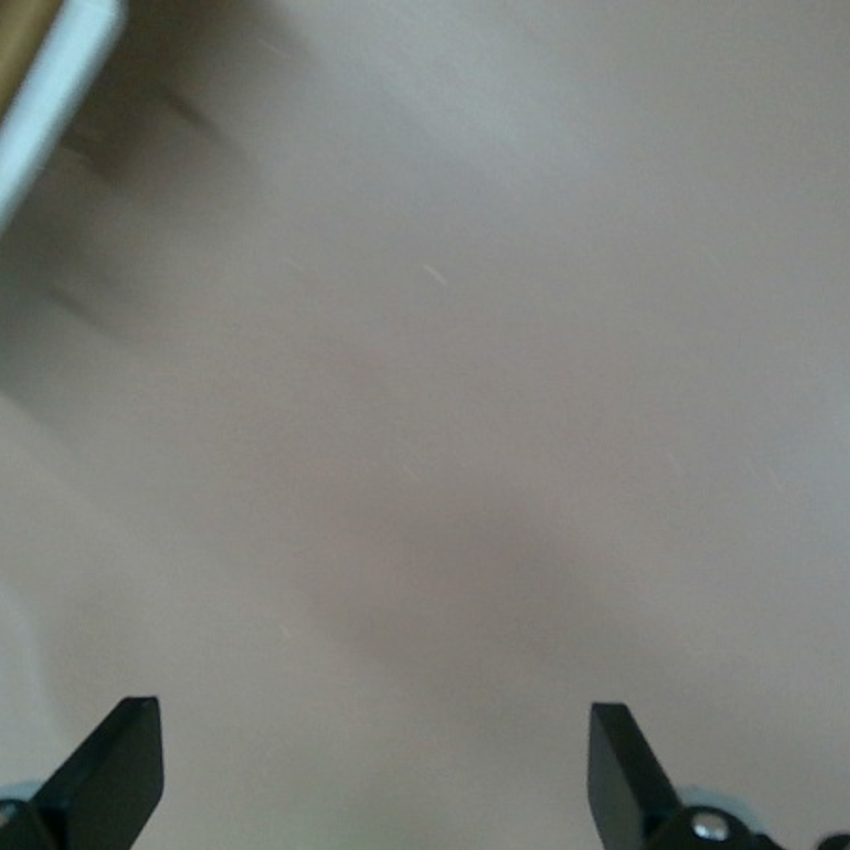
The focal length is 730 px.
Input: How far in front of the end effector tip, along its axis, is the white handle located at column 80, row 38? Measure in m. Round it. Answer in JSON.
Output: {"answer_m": 0.24}
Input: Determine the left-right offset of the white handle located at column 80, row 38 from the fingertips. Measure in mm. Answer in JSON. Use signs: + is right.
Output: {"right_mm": -169}
